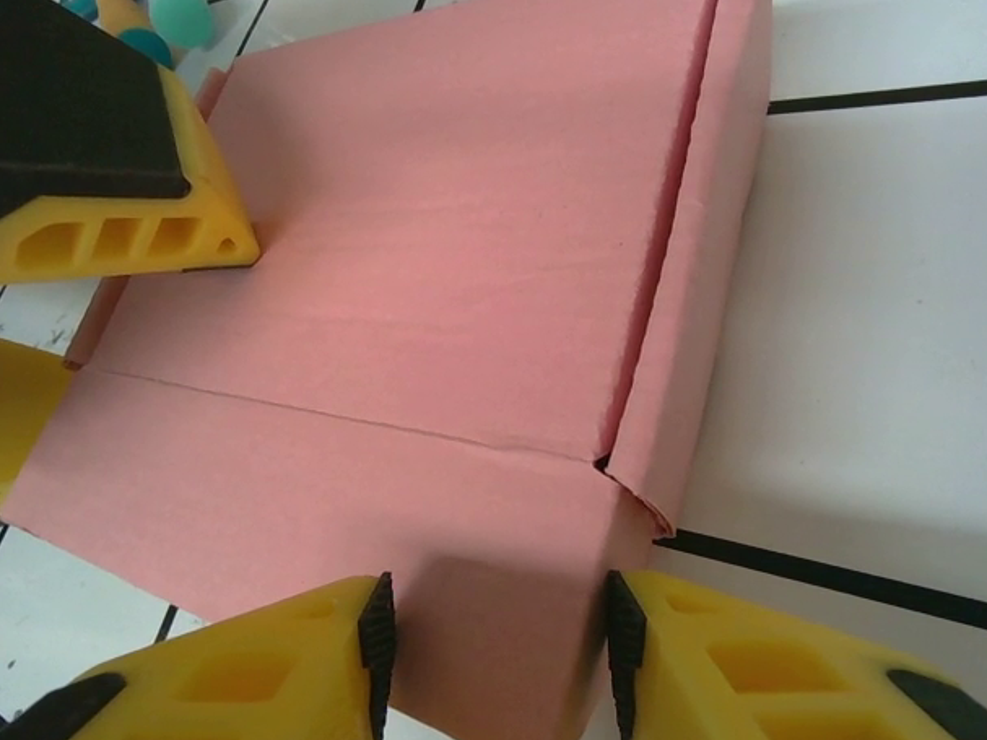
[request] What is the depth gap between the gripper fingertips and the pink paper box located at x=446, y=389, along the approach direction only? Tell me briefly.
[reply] Still 2.8 centimetres.
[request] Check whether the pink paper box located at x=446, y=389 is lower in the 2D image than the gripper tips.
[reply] No.
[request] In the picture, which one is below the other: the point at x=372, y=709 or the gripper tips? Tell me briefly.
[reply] In the picture, the point at x=372, y=709 is below the gripper tips.
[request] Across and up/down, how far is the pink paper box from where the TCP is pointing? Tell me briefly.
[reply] 0.9 centimetres left and 2.1 centimetres up.
